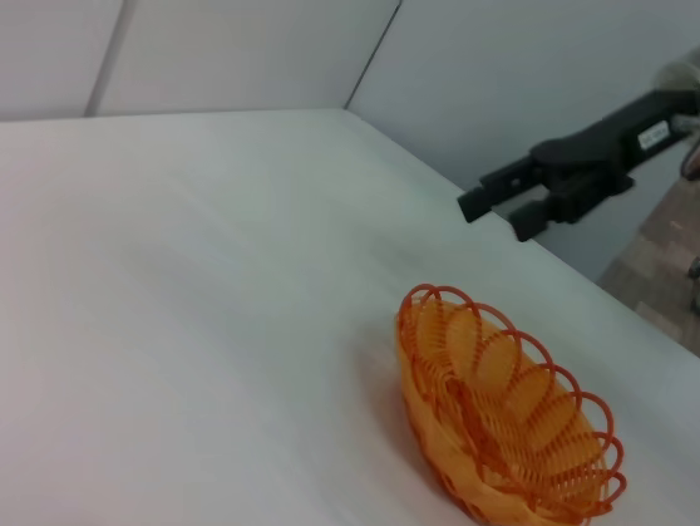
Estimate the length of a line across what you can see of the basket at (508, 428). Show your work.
Real size ≈ 15.2 cm
Edge pixels: (395, 330), (599, 515)
Apparent size = √((599 - 395)² + (515 - 330)²) = 275 px
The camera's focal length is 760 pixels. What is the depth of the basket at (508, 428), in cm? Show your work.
Depth = focal length · real size / apparent size = 760 · 15.2 / 275 = 42.0 cm
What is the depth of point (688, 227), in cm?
481.9
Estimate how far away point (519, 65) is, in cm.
85.0
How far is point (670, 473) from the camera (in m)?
0.57
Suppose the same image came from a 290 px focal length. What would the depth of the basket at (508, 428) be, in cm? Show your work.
Depth = focal length · real size / apparent size = 290 · 15.2 / 275 = 16.0 cm
